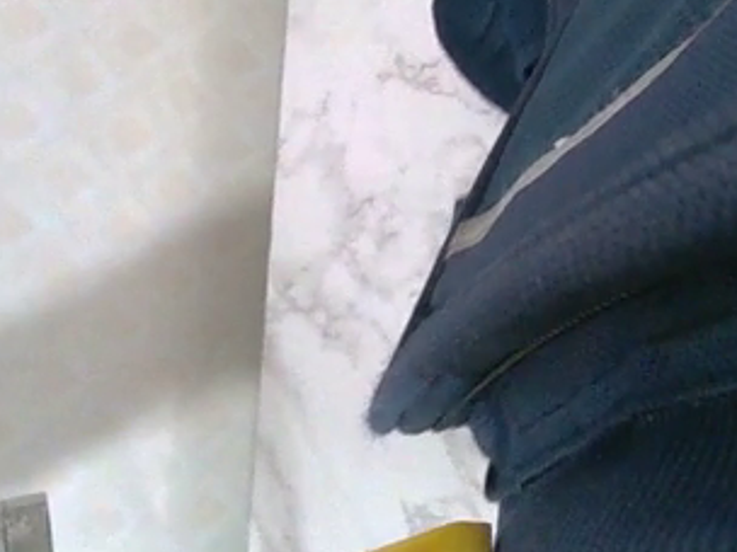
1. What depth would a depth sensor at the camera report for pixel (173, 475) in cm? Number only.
71.8
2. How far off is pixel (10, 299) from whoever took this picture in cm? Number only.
65.9
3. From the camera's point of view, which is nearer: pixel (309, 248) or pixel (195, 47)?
pixel (309, 248)
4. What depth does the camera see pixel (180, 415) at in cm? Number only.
71.8
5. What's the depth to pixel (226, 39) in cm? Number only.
71.5
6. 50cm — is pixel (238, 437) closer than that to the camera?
No
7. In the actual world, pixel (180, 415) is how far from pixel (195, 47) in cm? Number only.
26.6
